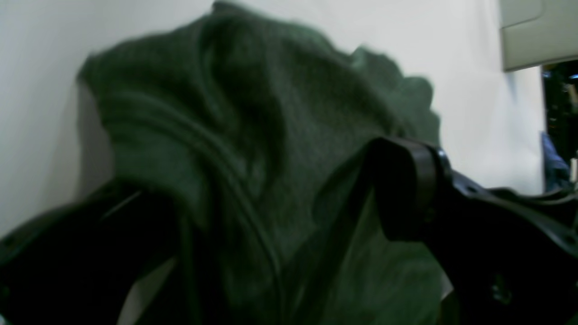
the spot at [11, 165] depth value: 7.4 centimetres.
distance from camera to the spot at [12, 160]: 7.5 centimetres.
depth to the spot at [17, 69]: 7.6 centimetres.
the spot at [10, 178] distance to camera: 7.4 centimetres.
the spot at [10, 178] ↔ the spot at [12, 160] distance: 0.6 centimetres.
the spot at [16, 106] depth value: 7.6 centimetres.
3D dist the spot at [17, 69] to the spot at [16, 106]: 1.2 centimetres.
